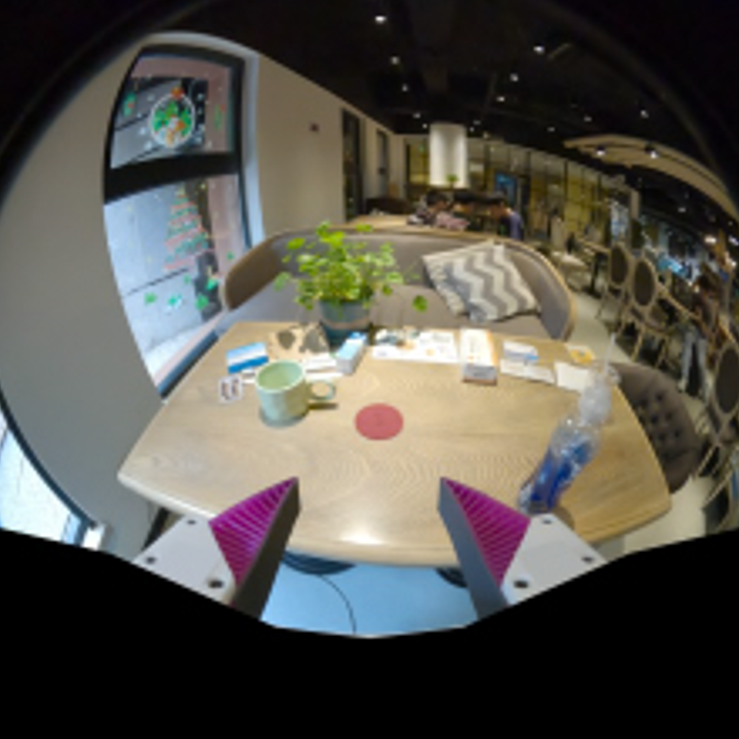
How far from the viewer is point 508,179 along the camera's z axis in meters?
4.615

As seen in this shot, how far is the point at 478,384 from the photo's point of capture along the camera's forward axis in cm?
64.2

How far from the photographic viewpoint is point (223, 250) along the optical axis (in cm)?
157.2

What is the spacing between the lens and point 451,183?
428.4cm

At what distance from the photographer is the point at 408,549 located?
0.354 metres

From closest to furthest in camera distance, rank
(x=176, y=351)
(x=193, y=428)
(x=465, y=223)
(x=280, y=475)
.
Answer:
(x=280, y=475) < (x=193, y=428) < (x=176, y=351) < (x=465, y=223)

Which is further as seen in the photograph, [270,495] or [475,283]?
[475,283]

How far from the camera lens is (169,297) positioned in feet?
3.897

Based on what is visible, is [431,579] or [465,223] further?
[465,223]

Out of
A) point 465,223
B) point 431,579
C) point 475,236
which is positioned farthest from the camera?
point 465,223

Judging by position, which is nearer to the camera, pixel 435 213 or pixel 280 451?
pixel 280 451

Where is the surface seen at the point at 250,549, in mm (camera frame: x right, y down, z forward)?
(-41, 61, 80)

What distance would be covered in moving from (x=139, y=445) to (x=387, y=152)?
6.273 metres

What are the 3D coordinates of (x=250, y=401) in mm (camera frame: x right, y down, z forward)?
(-261, 69, 603)

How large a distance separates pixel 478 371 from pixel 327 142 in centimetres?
316.5

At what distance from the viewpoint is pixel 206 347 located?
4.428 ft

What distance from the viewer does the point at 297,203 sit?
7.149 feet

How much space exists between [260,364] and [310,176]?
245.2cm

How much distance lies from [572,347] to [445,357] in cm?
46.4

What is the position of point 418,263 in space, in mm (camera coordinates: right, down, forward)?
(295, -645, 1692)

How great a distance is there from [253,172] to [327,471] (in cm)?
193.9

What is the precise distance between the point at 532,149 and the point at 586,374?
6.280 m

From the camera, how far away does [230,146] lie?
1.273 m
